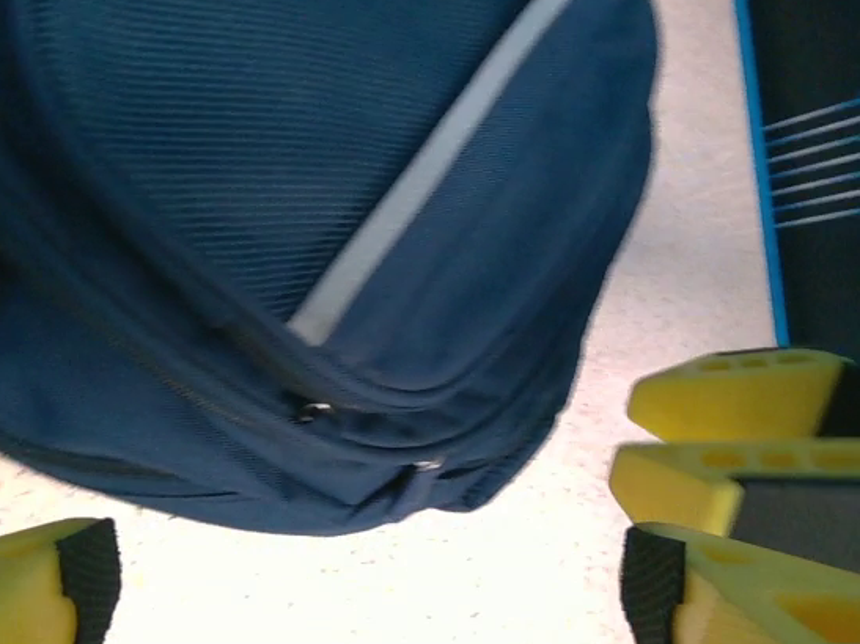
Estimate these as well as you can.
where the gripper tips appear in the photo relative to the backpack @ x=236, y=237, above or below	Below
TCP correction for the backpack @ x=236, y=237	Left: 0.03 m / up: 0.03 m
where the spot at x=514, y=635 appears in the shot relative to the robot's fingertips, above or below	Below
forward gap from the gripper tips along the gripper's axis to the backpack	0.07 m
